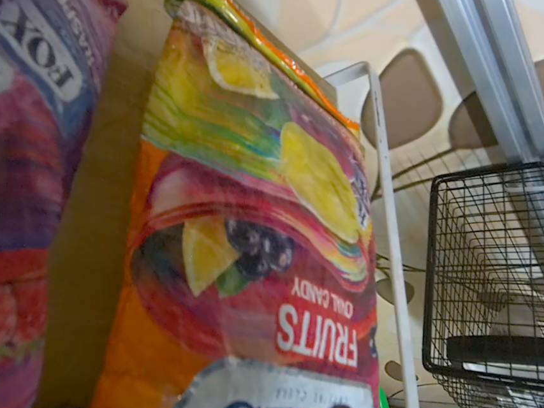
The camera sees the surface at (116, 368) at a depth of 8.6cm.
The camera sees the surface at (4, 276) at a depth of 6.8cm.
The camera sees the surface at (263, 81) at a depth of 13.3cm.
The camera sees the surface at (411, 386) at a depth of 20.2cm.
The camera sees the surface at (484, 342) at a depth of 31.8cm.
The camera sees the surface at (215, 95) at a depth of 11.5cm.
